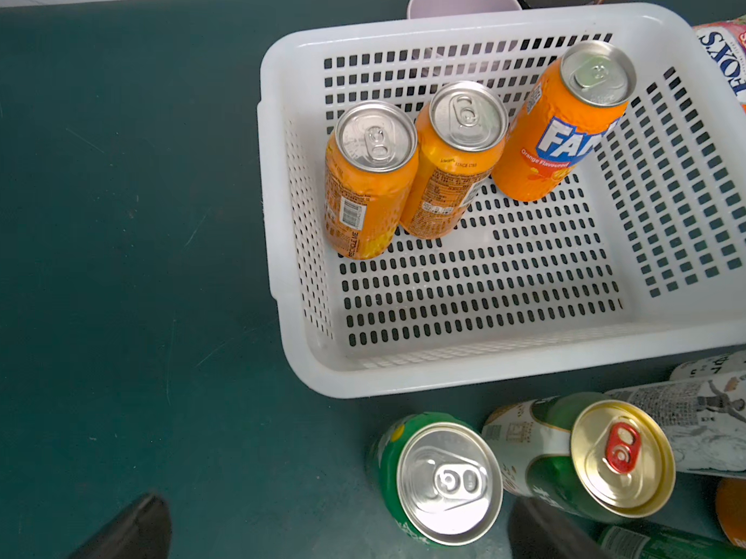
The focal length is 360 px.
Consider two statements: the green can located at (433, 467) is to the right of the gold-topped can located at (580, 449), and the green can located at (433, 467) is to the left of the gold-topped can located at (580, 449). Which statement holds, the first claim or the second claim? The second claim
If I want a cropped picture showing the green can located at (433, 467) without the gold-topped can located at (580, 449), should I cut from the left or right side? Right
